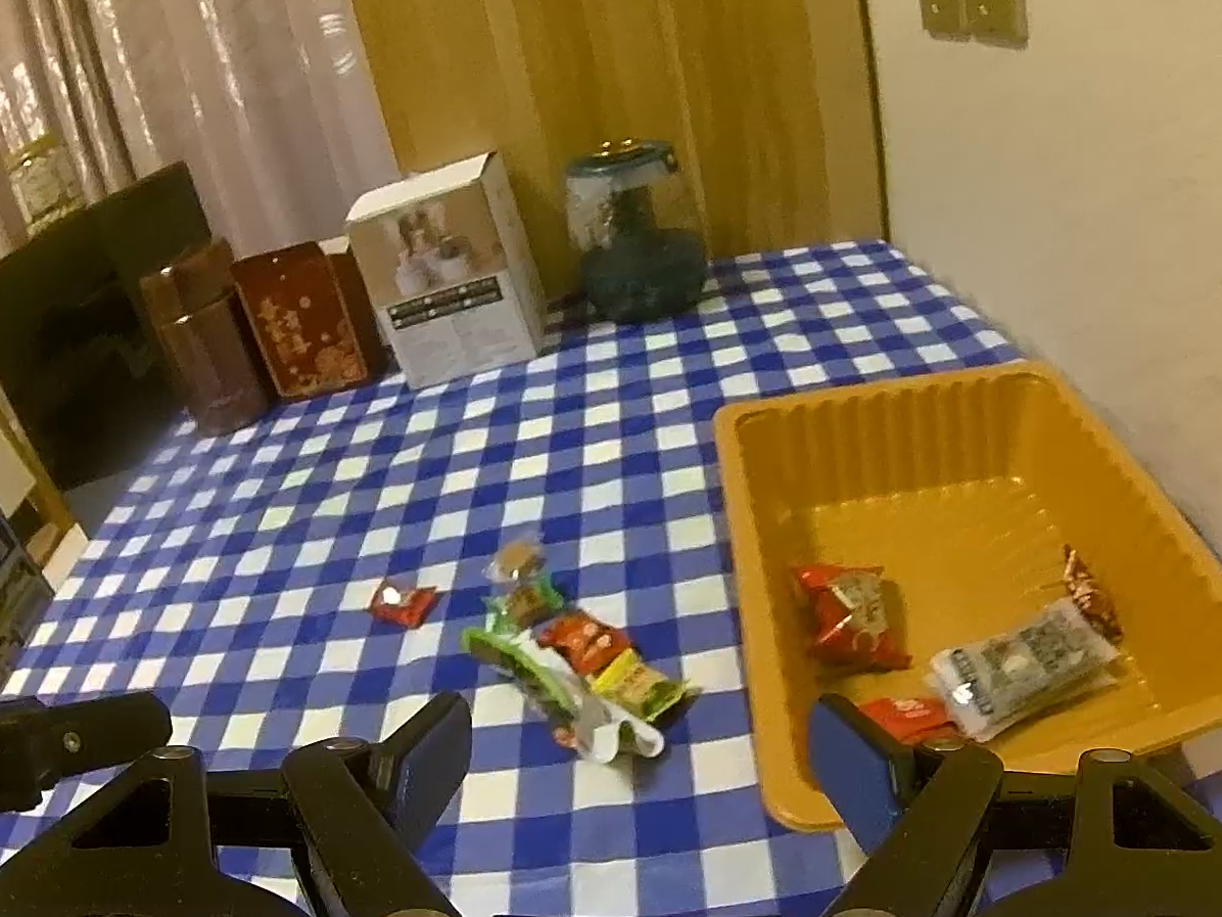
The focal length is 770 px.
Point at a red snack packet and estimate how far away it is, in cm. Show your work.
Location: (848, 594)
Endpoints: (842, 567), (863, 668)
Size in the image = √((863 − 842)² + (668 − 567)²) = 103 px
Real size ≈ 5.0 cm
Depth = focal length × real size / size in the image = 770 × 5.0 / 103 = 37.4 cm
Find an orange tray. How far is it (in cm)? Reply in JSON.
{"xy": [961, 478], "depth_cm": 44.6}
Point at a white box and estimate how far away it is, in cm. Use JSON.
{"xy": [439, 243], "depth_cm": 63.5}
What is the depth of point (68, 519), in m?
1.43
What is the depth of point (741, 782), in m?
0.32
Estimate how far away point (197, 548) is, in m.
0.57
